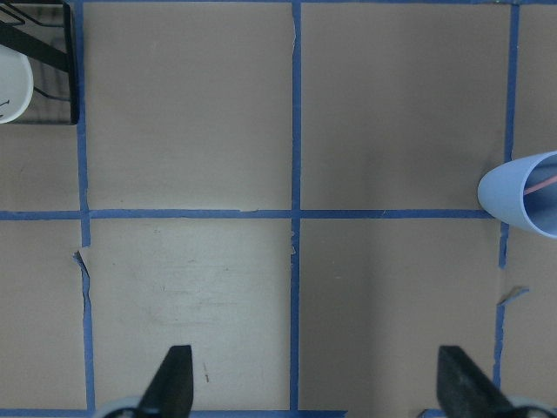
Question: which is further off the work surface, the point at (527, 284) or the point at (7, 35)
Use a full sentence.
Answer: The one that's higher is the point at (7, 35).

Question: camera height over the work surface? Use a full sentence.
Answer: The camera is 46.0 centimetres above the work surface.

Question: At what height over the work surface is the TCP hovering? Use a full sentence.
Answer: The fingertips are 30.4 centimetres off the work surface.

